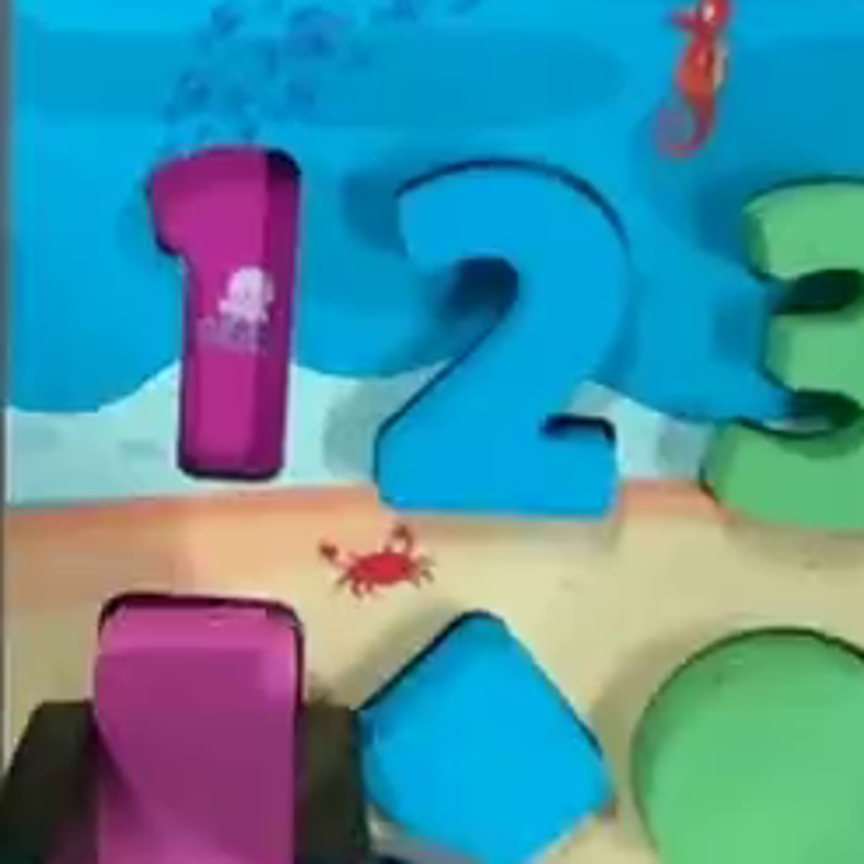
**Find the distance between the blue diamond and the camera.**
169 millimeters

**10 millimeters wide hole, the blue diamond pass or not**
Nope

